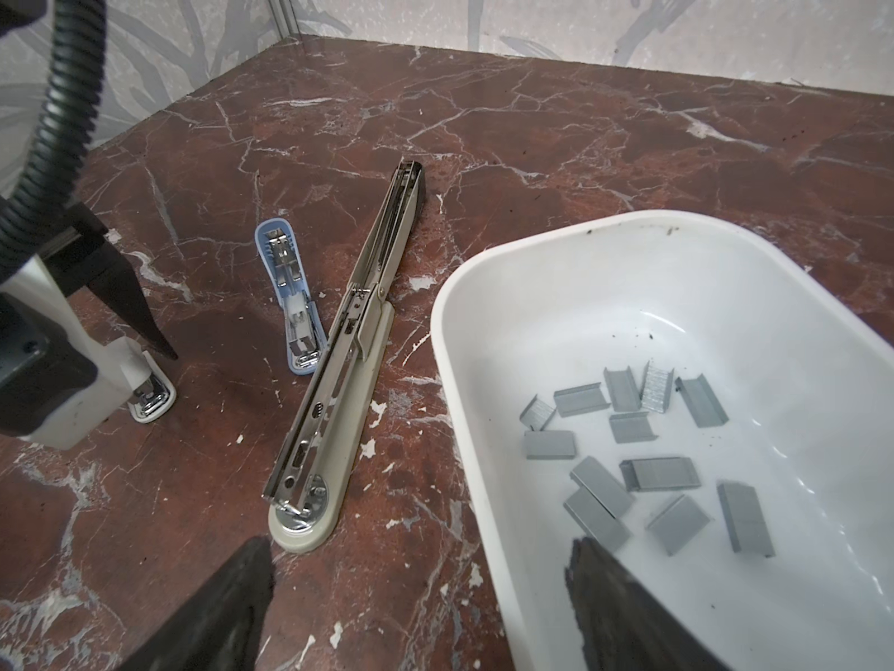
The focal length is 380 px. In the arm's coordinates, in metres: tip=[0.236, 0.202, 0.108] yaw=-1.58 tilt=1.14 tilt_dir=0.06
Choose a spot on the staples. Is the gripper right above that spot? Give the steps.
Staples: at (659, 473)
Spot straight below the gripper: (448, 601)
Gap right in the image: about 0.105 m
Gap up in the image: about 0.045 m
Image right, in the arm's axes = (cos(yaw), sin(yaw)) = (cos(-1.58), sin(-1.58)) = (-0.009, -1.000)
Image up, in the arm's axes = (-sin(yaw), cos(yaw)) = (1.000, -0.009)
Move = gap right * image right + gap up * image up = 0.105 * (-0.009, -1.000) + 0.045 * (1.000, -0.009) = (0.044, -0.105) m
Target = tip + move = (0.236, 0.202) + (0.044, -0.105) = (0.280, 0.097) m
Distance to move = sqrt(0.044^2 + (-0.105)^2) = 0.114 m
Lined up (within 0.02 m)? 0.114 >= 0.02, so no
